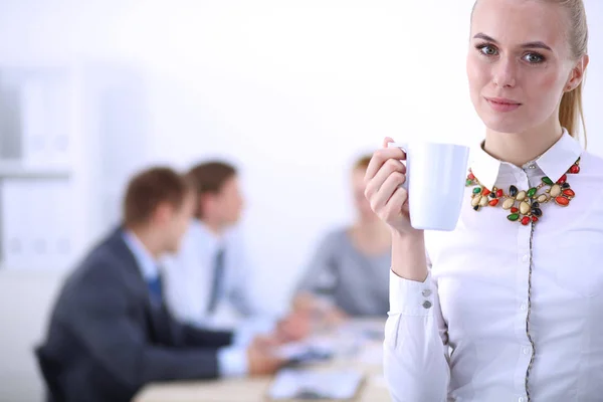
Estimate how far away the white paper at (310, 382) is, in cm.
290.3
